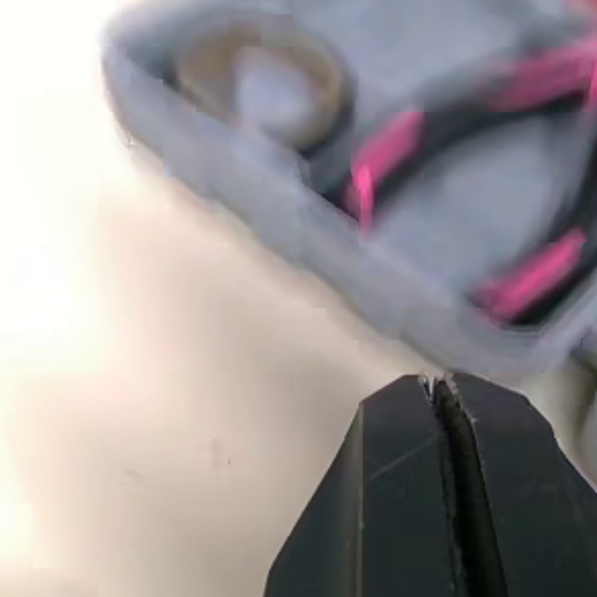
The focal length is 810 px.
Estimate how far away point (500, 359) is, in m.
0.153
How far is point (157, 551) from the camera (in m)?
0.130
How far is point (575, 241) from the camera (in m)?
0.174
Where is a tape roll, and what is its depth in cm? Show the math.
Position in the image: (221, 64)
Opposite edges: (186, 41), (350, 107)
Apparent size = sqrt((350 - 186)**2 + (107 - 41)**2) = 177 px
Actual size ~ 4.1 cm
Distance from the camera = focal length * actual size / apparent size = 810 * 4.1 / 177 = 18.8 cm
